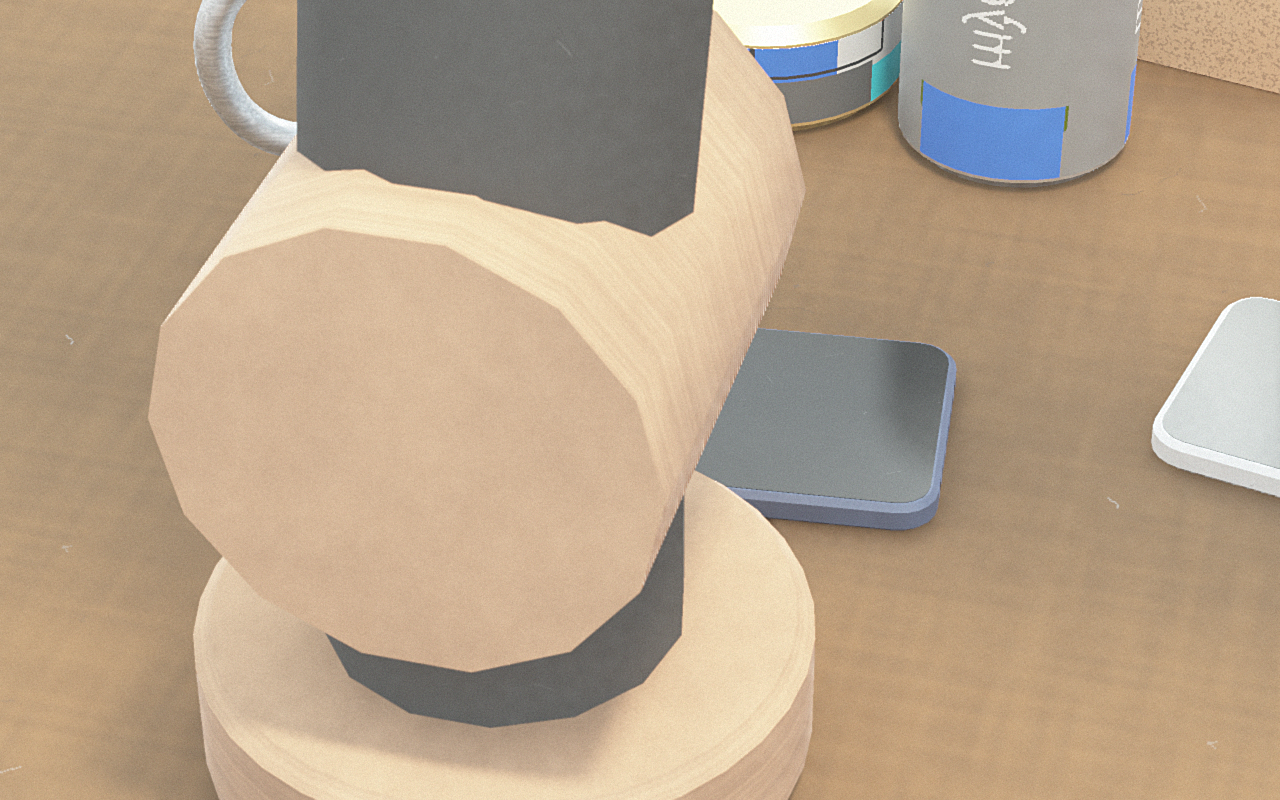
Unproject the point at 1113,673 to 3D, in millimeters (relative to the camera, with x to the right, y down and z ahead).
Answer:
(108, 62, 734)

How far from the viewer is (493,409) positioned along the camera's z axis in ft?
1.954

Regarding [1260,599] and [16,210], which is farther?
[16,210]

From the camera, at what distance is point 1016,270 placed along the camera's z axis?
86.6 centimetres

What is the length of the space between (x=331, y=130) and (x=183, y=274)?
0.904 ft

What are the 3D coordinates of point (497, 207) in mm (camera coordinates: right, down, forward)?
(-26, -35, 590)

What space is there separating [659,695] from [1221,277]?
259mm

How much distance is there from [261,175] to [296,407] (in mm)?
307

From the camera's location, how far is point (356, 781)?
65.5 cm

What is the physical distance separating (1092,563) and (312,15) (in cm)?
26.4

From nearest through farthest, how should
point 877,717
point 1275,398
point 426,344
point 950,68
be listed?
point 426,344, point 877,717, point 1275,398, point 950,68

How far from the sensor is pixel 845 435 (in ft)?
2.602

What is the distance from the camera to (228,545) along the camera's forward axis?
0.635 metres

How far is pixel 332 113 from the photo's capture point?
1.957 feet

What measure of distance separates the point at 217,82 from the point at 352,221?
11.40 inches

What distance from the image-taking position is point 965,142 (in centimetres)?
89.1

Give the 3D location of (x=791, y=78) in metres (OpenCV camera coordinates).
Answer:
(0.043, -0.091, 0.908)

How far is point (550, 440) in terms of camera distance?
1.955 ft

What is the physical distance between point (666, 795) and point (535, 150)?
0.481 feet

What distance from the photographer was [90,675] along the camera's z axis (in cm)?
73.5

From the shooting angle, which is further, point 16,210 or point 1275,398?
point 16,210

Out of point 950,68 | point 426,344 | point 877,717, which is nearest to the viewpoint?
point 426,344

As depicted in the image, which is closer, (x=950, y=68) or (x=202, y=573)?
(x=202, y=573)
